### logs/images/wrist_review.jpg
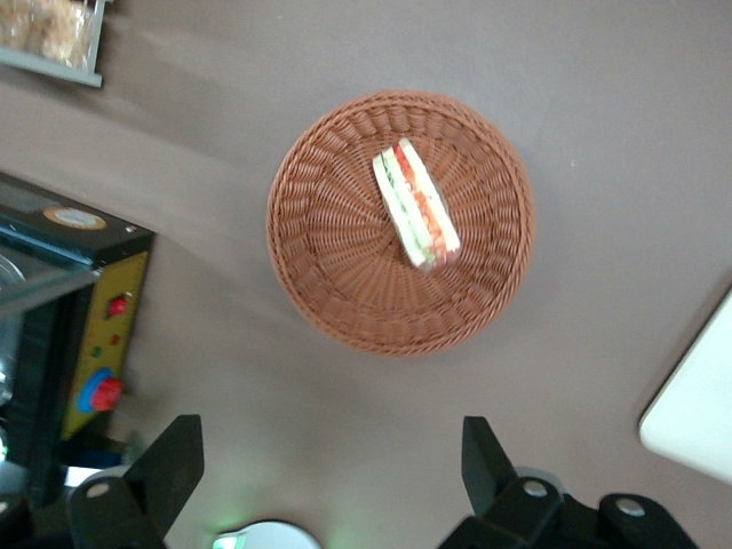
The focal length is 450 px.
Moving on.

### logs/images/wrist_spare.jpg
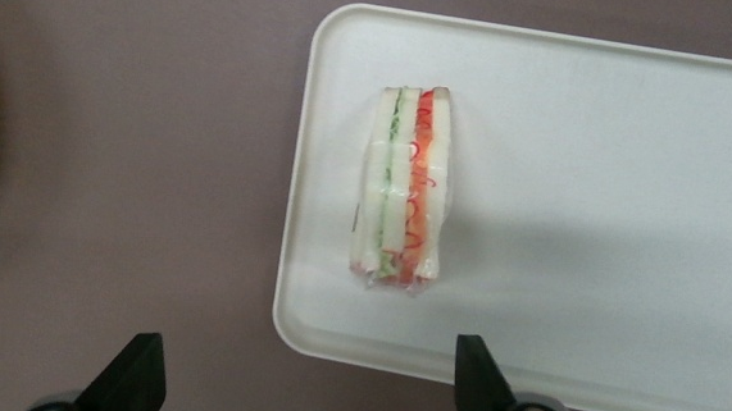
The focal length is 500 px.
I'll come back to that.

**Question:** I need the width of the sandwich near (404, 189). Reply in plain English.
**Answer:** It measures about 54 millimetres.

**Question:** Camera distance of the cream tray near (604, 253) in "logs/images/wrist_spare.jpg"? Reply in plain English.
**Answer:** Around 361 millimetres.

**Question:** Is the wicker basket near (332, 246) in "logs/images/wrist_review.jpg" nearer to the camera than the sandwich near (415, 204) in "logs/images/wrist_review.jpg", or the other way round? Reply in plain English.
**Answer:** The sandwich, I think.

